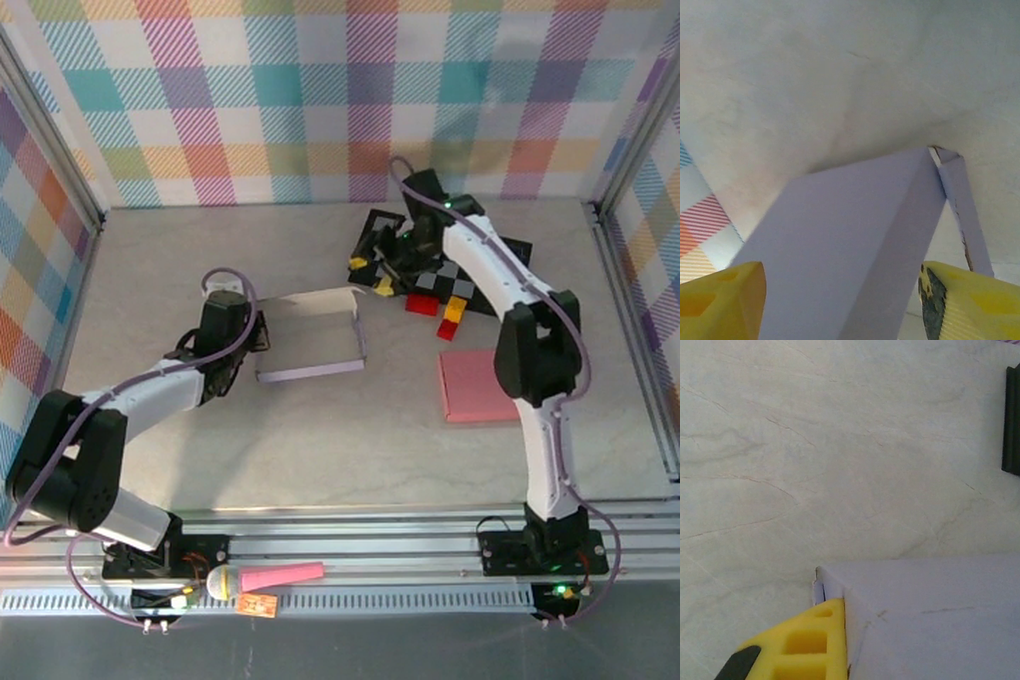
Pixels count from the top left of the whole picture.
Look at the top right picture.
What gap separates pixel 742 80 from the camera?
0.311 m

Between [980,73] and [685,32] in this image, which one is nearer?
[980,73]

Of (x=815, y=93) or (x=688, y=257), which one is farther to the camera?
(x=688, y=257)

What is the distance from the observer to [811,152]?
0.298m

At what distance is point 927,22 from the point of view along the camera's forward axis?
0.536 ft

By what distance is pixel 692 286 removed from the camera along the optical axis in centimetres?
7.2

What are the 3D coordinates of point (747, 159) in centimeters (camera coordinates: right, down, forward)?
(-15.2, -1.5, 40.7)

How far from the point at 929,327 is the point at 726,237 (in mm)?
691

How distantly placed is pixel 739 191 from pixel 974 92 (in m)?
0.438

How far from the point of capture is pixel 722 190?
21.83 inches

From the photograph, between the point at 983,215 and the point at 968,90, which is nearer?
the point at 968,90

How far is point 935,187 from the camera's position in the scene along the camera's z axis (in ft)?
0.605

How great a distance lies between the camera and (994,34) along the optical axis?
0.483 ft

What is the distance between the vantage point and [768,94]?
0.294 meters

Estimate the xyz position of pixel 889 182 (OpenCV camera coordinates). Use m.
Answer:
(0.026, 0.008, 0.188)

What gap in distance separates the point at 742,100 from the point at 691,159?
39.3 cm

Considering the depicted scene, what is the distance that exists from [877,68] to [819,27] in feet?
0.190
